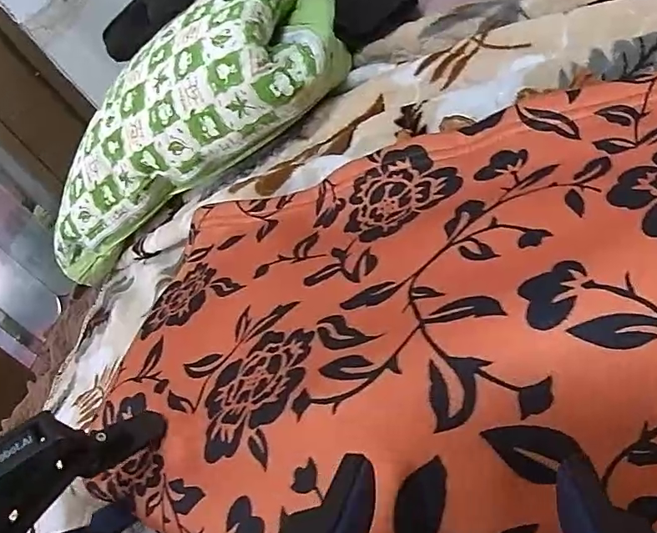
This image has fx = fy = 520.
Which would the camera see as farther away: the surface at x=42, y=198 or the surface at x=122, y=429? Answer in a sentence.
That's the surface at x=42, y=198.
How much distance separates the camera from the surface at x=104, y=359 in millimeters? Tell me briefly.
530 mm from the camera.
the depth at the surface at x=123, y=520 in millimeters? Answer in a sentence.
I'd say 256 mm.
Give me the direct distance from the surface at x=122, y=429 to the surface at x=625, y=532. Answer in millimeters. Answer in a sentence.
My estimate is 243 mm.
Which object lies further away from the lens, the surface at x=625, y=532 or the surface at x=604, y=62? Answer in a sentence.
I'd go with the surface at x=604, y=62.
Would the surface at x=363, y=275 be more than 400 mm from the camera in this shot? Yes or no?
No.
